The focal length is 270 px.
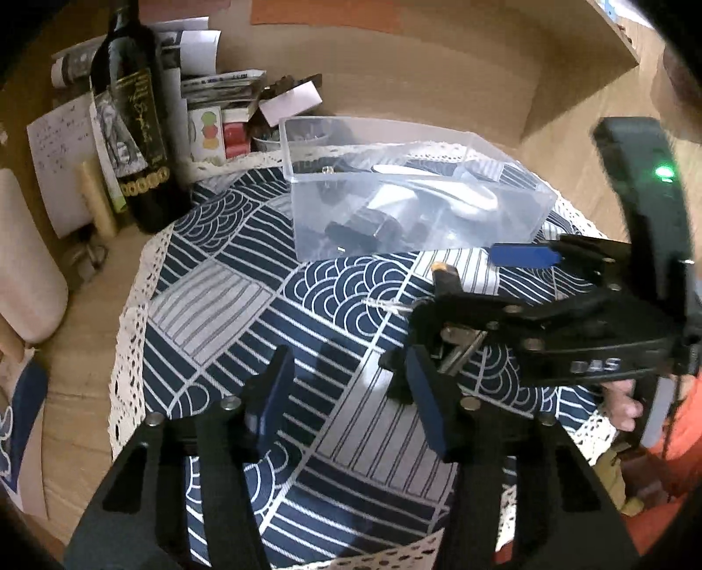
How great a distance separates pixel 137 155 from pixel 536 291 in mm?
384

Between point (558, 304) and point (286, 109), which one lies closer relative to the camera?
point (558, 304)

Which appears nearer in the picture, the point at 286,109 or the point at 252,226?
the point at 252,226

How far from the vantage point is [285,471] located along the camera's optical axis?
105mm

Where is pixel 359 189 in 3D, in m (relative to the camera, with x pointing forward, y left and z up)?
(0.162, -0.005, 0.059)

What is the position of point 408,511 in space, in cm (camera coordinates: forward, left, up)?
(9.6, -2.8, -11.2)

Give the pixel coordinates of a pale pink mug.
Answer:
[22, 263]

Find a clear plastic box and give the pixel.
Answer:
(518,206)

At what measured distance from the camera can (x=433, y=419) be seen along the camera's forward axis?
7.7cm

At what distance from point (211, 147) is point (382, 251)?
0.729 ft

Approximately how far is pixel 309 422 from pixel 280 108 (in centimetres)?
31.9

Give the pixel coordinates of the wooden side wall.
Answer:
[584,79]

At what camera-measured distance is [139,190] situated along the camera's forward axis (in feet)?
0.591

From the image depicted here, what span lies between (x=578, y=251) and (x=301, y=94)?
323 mm

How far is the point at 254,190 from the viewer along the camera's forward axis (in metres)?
0.252

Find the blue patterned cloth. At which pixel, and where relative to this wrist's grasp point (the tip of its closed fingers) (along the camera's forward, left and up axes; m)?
(228, 281), offset (0.052, 0.089, 0.037)

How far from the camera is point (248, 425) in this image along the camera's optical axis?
69 millimetres

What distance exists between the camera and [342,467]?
112 mm

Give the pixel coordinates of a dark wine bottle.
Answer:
(136,114)

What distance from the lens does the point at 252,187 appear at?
10.03 inches

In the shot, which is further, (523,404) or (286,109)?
(286,109)

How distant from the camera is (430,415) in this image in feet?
0.263
